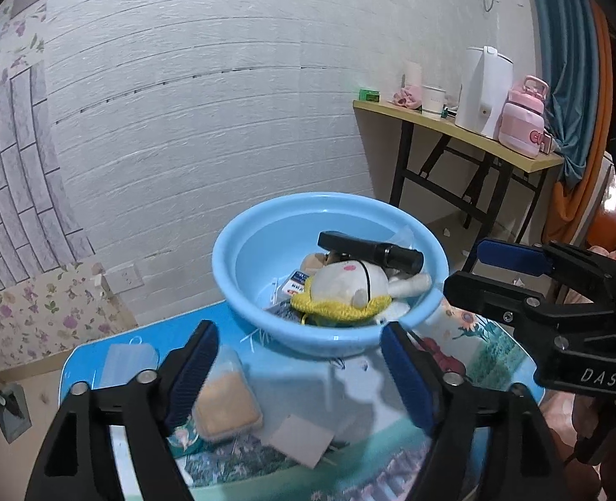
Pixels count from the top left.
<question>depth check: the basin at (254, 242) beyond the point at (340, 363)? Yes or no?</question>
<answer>Yes</answer>
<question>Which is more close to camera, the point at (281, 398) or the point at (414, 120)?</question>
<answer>It's the point at (281, 398).</answer>
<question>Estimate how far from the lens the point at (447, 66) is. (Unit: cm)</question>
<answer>81.8 centimeters from the camera.</answer>
